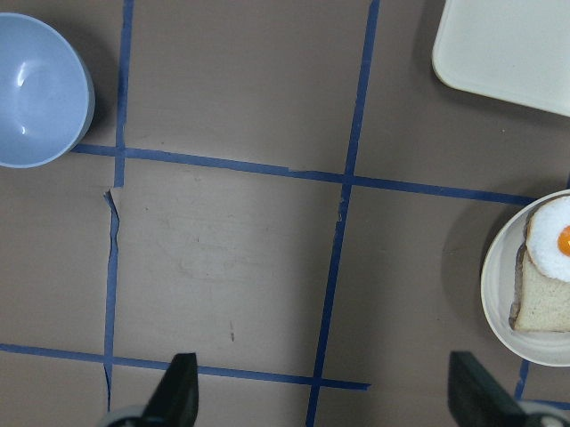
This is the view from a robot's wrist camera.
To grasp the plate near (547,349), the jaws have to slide right.
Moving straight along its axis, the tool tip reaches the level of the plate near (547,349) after 29 cm.
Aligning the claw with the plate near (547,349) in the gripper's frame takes 28 cm to the right and 13 cm down.
